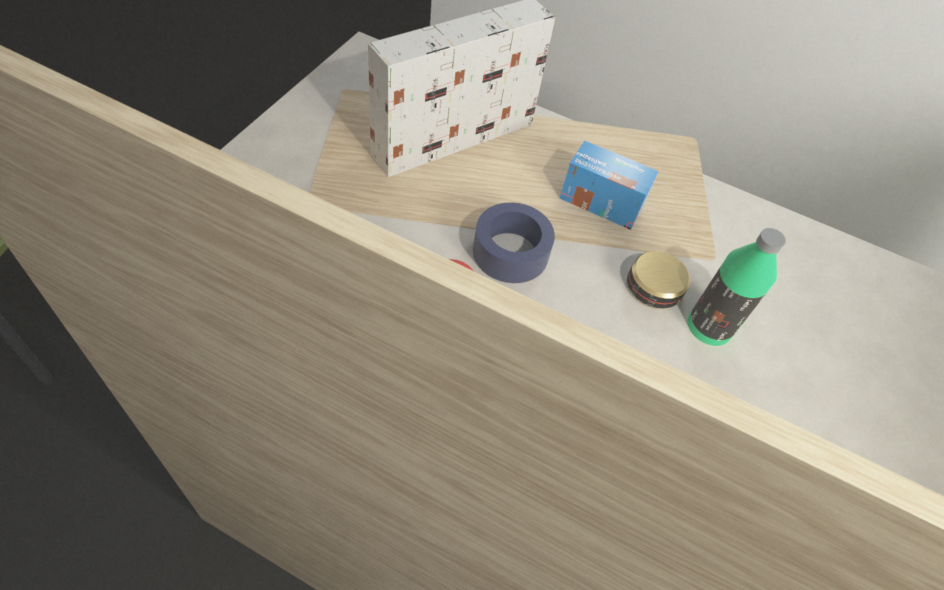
Q1. Relative to the camera, is the can at (658, 279) nearer than the point at (200, 557)? Write 1 for yes and 0 for no.
A1. 1

Q2. closer one? the point at (446, 290) / the box at (608, 184)
Answer in a sentence.
A2. For the point at (446, 290) versus the box at (608, 184), closer to the camera is the point at (446, 290).

Q3. please estimate depth for the point at (717, 203)
[cm] Answer in a sentence.
A3. The point at (717, 203) appears at a camera distance of 110.6cm.

Q4. Give me the depth of the point at (436, 325). [cm] Answer in a sentence.
A4. The depth at the point at (436, 325) is 46.1cm.

Q5. In this image, which is closer: the point at (547, 73) or the point at (681, 277)? Answer in a sentence.
A5. Between the point at (681, 277) and the point at (547, 73), the nearer to the camera turns out to be the point at (681, 277).

Q6. Distance of the can at (658, 279) relative to the point at (200, 557)? [cm] Answer in a sentence.
A6. Measured in 3D, the distance from the point at (200, 557) to the can at (658, 279) is 127.5cm.

Q7. please estimate depth for the point at (374, 104)
[cm] Answer in a sentence.
A7. From the viewpoint of this photo, the point at (374, 104) is 99.0cm away.

